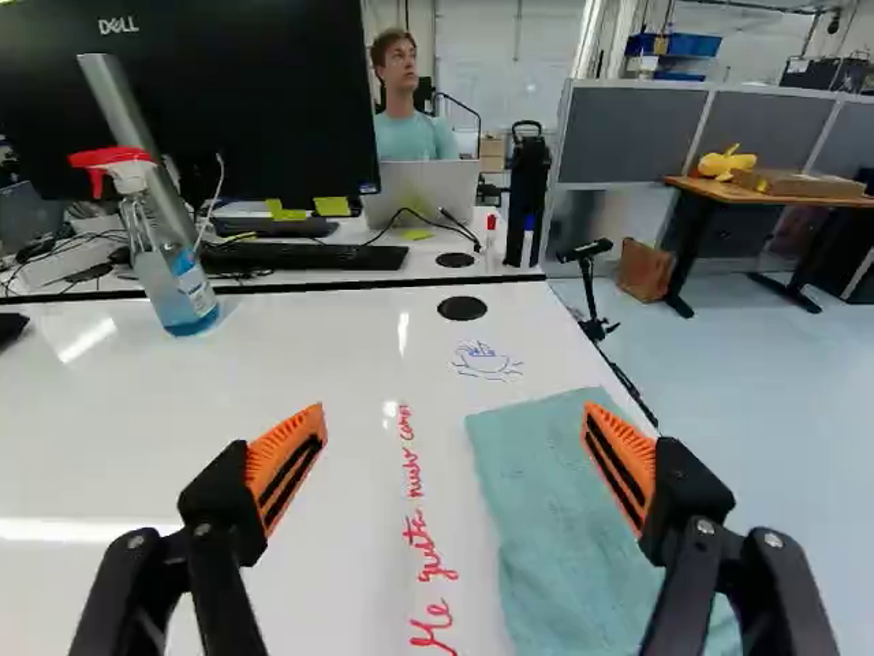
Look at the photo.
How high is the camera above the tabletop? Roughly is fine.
29 cm.

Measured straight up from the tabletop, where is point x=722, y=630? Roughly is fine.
2 cm.

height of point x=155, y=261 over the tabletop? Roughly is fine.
12 cm.

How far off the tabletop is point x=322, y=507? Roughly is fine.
0 cm.

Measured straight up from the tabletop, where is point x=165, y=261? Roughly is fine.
12 cm.

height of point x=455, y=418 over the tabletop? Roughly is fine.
0 cm.

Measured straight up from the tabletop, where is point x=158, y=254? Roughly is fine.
13 cm.

